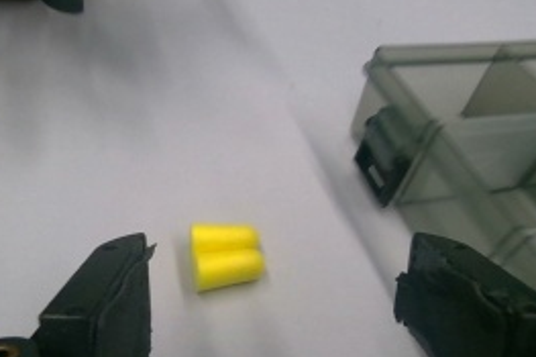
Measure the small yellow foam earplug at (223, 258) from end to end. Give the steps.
Actual span ≈ 2.4 cm
Edge pixels: (192, 258), (261, 258)
Span in the image = 261 - 192 = 69 px
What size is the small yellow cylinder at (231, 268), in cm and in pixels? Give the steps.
Actual span ≈ 2.4 cm
Edge pixels: (194, 273), (263, 265)
Span in the image = √((263 - 194)² + (273 - 265)²) = 69 px
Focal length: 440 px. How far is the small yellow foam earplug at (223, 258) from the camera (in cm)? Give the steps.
Distance = focal length · actual span / span in the image = 440 · 2.4 / 69 = 15.3 cm
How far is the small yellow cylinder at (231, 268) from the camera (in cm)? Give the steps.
Distance = focal length · actual span / span in the image = 440 · 2.4 / 69 = 15.3 cm
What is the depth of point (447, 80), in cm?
20.0
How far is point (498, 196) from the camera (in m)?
0.192
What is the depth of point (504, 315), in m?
0.067
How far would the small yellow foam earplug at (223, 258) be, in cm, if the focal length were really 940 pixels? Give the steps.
Distance = focal length · actual span / span in the image = 940 · 2.4 / 69 = 32.7 cm
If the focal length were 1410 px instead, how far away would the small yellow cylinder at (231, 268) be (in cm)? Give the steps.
Distance = focal length · actual span / span in the image = 1410 · 2.4 / 69 = 49.0 cm
